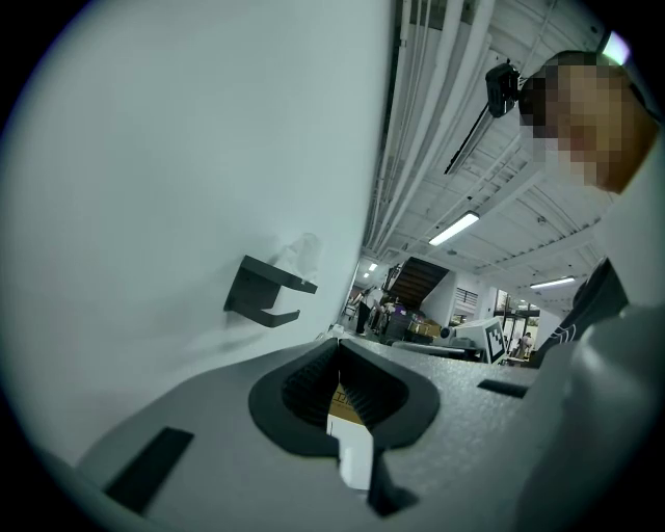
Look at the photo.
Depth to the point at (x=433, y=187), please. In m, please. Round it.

~1.83 m

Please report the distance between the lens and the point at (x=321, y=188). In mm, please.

~429 mm

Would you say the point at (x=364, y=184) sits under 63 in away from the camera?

Yes

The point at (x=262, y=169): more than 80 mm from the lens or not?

Yes

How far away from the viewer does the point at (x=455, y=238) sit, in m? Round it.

~2.48 m

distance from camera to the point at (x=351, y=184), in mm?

~756 mm

